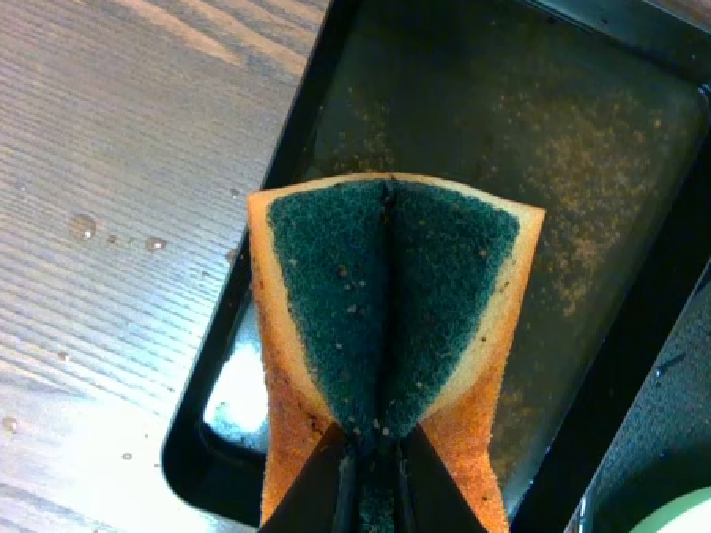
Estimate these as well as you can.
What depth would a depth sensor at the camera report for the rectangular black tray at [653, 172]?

0.242 m

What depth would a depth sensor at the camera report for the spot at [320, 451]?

0.079 m

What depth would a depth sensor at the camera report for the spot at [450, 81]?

0.234 m

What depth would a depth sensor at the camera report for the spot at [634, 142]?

0.240 m

